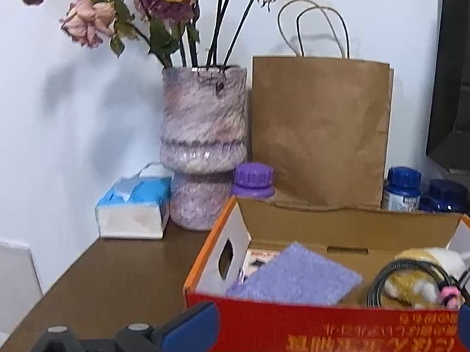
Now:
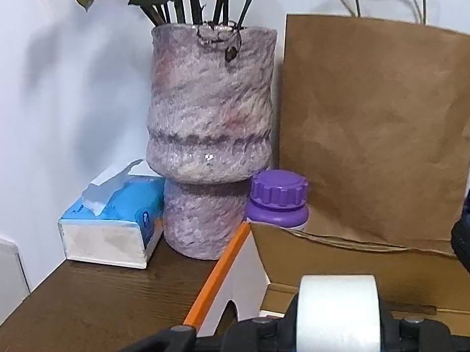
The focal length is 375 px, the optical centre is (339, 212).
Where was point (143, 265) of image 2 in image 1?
[160, 235]
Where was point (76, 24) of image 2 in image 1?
[90, 61]
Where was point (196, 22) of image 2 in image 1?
[194, 65]
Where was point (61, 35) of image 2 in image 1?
[76, 69]
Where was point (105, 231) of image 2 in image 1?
[132, 211]
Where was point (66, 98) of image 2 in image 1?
[82, 120]
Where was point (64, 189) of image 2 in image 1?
[79, 194]
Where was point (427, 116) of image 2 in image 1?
[350, 120]
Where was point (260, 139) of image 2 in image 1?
[239, 142]
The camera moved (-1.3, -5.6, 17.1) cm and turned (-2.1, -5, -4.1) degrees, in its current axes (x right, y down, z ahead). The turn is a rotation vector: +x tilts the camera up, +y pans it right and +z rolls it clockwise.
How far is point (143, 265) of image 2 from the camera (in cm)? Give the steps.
Same point in image 1: (160, 235)
Lens distortion: too large to triangulate
Depth ≈ 34.5 cm
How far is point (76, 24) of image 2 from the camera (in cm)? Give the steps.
Same point in image 1: (90, 61)
Lens distortion: too large to triangulate
Depth ≈ 38.1 cm
